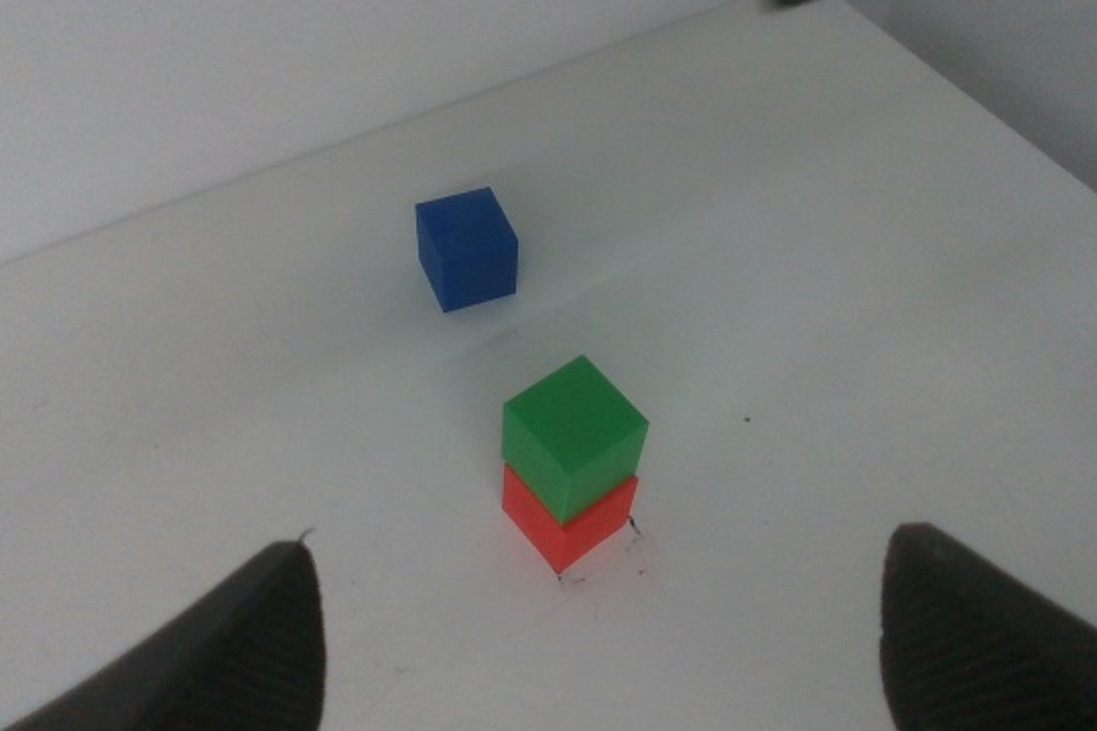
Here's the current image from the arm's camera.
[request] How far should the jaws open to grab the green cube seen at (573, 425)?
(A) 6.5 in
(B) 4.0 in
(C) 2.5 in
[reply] (C) 2.5 in
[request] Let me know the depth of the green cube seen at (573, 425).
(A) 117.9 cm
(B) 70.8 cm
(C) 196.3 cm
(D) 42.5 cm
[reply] (D) 42.5 cm
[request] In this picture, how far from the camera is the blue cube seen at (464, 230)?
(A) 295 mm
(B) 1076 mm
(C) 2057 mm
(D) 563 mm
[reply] (D) 563 mm
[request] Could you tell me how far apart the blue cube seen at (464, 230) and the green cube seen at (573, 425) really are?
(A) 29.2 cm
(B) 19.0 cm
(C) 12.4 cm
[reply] (B) 19.0 cm
